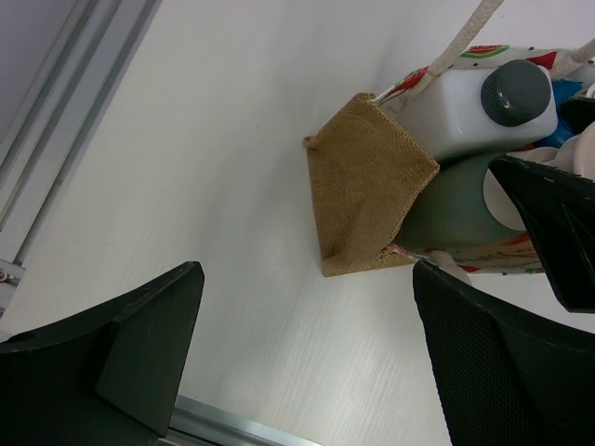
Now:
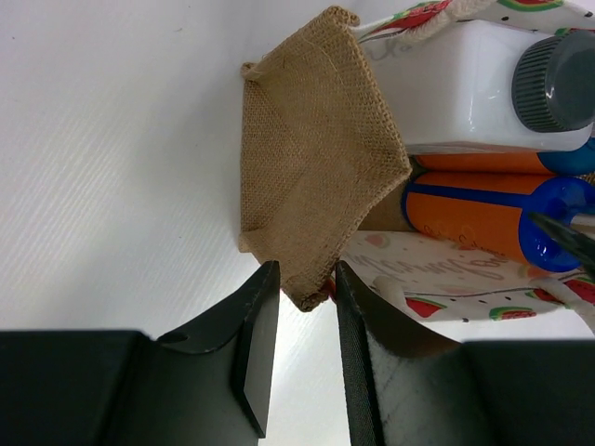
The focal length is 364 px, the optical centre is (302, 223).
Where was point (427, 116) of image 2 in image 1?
[434, 136]
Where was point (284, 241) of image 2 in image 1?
[356, 249]
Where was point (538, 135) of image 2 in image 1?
[510, 129]
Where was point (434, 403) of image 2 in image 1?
on the gripper
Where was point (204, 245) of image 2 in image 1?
[295, 275]
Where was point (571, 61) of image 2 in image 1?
[512, 81]
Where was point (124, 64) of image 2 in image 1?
[224, 156]
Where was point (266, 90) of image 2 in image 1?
[323, 151]
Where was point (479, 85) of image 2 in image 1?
[460, 108]
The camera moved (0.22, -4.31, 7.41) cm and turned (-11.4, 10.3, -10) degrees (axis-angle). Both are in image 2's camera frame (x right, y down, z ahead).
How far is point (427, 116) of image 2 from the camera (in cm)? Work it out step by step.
In image 1: (434, 136)
Lens distortion: small
Corrected for the turn = (434, 136) rotated by (11.4, -10.3, 10) degrees = (389, 81)
Parallax in x = 389 − 427 = -38 px
Pixels from centre = 389 − 302 = 87 px
Depth = (focal length × move right − pixels from centre × move ahead) ÷ parallax = (364 × 0.22 − 87 × 7.41) ÷ (-38) = (80.08 − 644.67) ÷ (-38) = -564.59 ÷ (-38) = 14.9 cm
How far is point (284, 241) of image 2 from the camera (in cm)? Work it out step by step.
In image 1: (356, 249)
Lens distortion: small
Corrected for the turn = (356, 249) rotated by (11.4, -10.3, 10) degrees = (291, 180)
Parallax in y = 180 − 241 = -61 px
Pixels from centre = 180 − 223 = -43 px
Depth = (focal length × move down − pixels from centre × move ahead) ÷ parallax = (364 × (-4.31) − (-43) × 7.41) ÷ (-61) = (-1568.84 − (-318.63)) ÷ (-61) = -1250.21 ÷ (-61) = 20.5 cm
